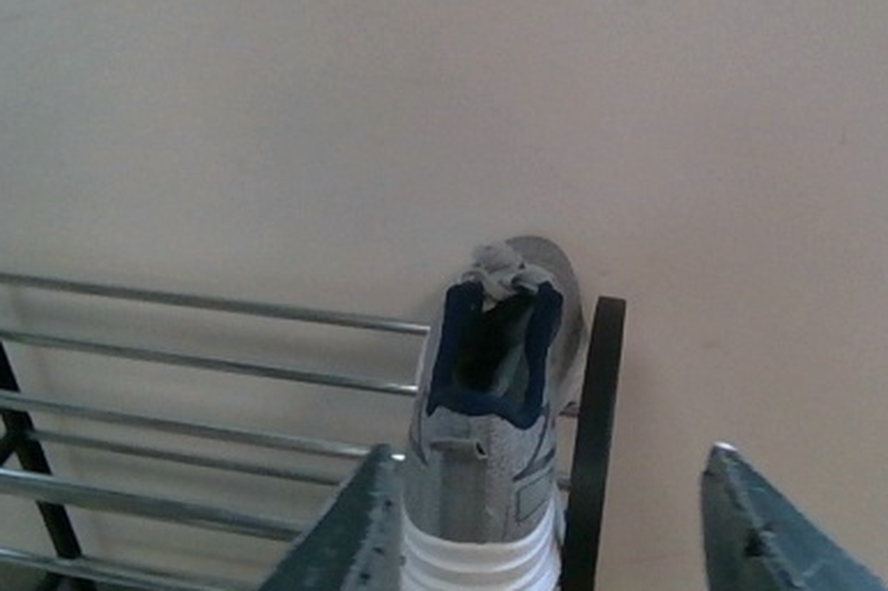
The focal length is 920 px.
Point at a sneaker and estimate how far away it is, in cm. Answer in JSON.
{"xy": [500, 364], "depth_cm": 46.3}
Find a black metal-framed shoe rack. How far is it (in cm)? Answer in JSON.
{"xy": [49, 444], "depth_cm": 77.1}
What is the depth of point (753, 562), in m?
0.082
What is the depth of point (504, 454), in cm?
42.9
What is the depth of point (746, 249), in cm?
57.9
